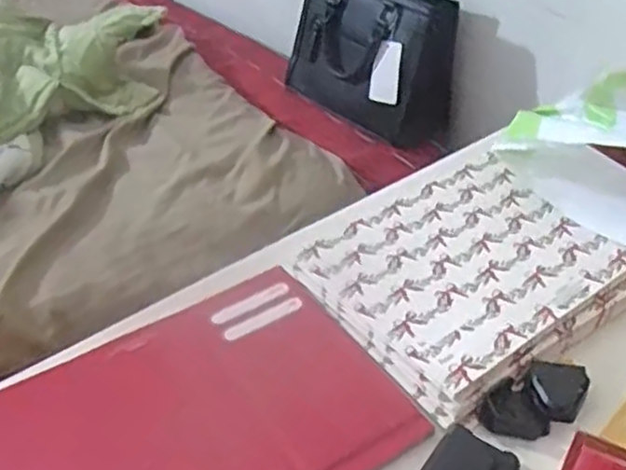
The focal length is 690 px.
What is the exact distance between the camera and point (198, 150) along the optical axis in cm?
92.3

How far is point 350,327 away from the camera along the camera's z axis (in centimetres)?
50.9

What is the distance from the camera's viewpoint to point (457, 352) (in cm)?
46.5

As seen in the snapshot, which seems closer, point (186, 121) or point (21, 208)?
point (21, 208)

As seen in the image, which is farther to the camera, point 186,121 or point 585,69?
point 186,121

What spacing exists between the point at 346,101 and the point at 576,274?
1.888 ft

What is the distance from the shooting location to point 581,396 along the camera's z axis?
1.458 feet

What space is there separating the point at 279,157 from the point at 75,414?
1.639ft

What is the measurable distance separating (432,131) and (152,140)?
15.93 inches

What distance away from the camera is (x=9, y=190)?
0.869 metres

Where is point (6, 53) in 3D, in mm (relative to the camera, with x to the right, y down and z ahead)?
(-464, -274, 1041)

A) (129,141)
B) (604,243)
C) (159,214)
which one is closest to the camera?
(604,243)

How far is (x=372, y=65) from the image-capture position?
973 mm

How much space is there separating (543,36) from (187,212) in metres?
0.493

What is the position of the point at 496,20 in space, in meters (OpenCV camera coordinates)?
(0.239, -0.277, 0.899)

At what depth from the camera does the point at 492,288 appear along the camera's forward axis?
50.9cm

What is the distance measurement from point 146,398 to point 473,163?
0.356 m

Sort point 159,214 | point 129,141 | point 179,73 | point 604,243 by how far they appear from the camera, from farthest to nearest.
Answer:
point 179,73
point 129,141
point 159,214
point 604,243

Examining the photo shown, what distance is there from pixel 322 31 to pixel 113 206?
43.4cm

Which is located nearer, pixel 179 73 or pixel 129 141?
pixel 129 141

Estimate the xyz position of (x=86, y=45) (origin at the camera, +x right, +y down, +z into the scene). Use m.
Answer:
(-0.338, -0.283, 1.027)

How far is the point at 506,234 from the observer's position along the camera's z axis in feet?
1.822

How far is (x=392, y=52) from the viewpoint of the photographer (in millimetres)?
948
